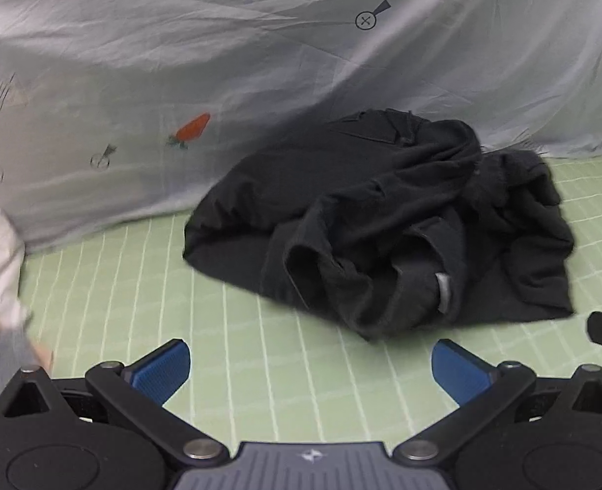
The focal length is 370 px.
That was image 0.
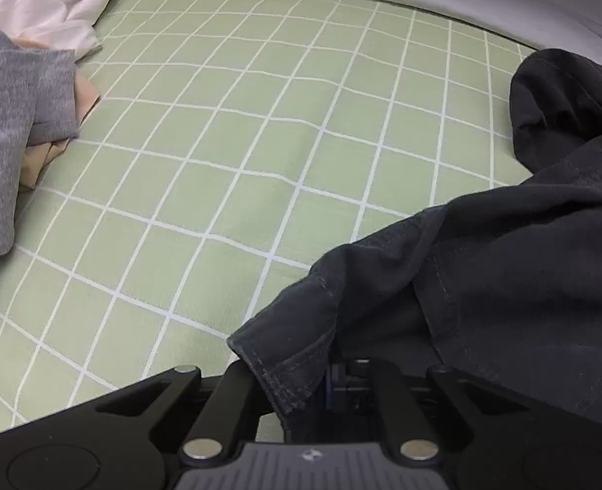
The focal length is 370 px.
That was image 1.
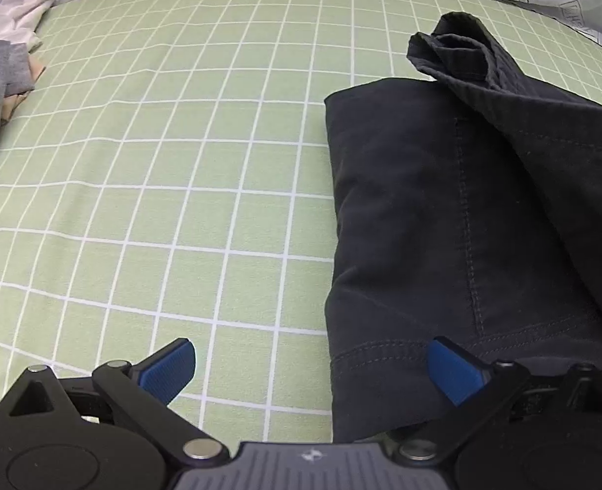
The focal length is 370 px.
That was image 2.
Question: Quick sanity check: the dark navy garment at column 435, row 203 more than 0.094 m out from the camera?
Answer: Yes.

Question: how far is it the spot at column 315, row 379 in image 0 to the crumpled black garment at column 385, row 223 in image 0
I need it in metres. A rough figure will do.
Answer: 0.17 m.

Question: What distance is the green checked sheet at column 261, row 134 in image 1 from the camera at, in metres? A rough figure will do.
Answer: 0.23 m.

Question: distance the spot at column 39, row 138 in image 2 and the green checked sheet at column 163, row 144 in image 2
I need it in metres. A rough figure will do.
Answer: 0.15 m.

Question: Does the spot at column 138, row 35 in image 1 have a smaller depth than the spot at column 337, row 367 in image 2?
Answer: No.

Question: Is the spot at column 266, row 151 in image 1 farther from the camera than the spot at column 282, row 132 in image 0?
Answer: No.

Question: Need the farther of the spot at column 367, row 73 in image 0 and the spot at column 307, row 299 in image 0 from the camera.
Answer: The spot at column 367, row 73 in image 0.

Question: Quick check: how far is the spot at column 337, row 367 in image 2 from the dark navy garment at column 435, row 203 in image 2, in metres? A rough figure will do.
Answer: 0.10 m.

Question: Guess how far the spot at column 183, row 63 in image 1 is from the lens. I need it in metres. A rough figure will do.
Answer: 0.27 m.

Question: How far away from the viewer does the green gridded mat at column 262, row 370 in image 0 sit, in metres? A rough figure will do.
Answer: 0.37 m.

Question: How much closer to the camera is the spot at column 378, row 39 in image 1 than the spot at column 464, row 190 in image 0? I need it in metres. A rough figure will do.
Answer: 0.09 m.

